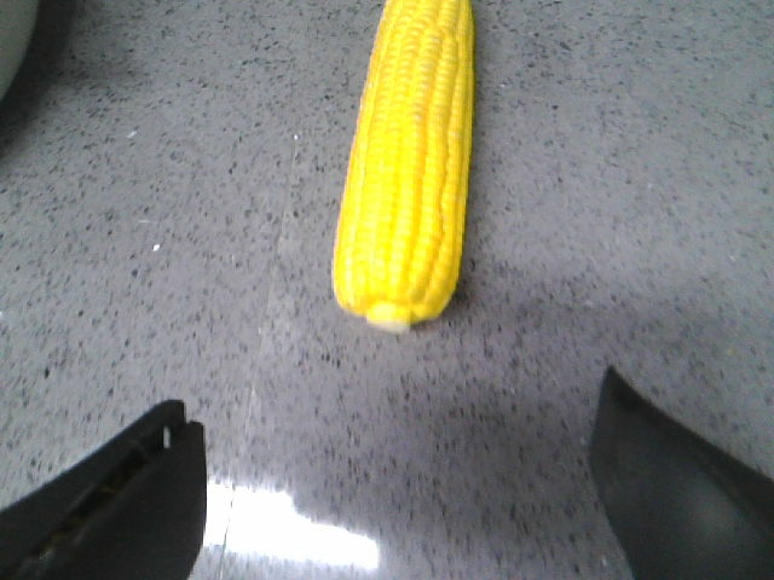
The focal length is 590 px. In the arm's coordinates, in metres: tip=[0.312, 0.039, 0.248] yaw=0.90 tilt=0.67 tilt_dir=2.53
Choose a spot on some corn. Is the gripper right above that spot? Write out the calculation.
Corn: pixel (402, 218)
Going straight down, the gripper lands at: (412, 454)
Gap right in the image ≈ -0.001 m
Gap up in the image ≈ 0.085 m
Image right, in the arm's axes = (cos(yaw), sin(yaw)) = (cos(0.90), sin(0.90)) = (0.622, 0.783)
Image up, in the arm's axes = (-sin(yaw), cos(yaw)) = (-0.783, 0.622)
Move = gap right × image right + gap up × image up = -0.001 × (0.622, 0.783) + 0.085 × (-0.783, 0.622) = (-0.067, 0.052) m
New position = tip + move = (0.312, 0.039) + (-0.067, 0.052) = (0.245, 0.091) m
Distance to move = √((-0.067)² + 0.052²) = 0.085 m
Lined up (within 0.02 m)? 0.085 ≥ 0.02, so no
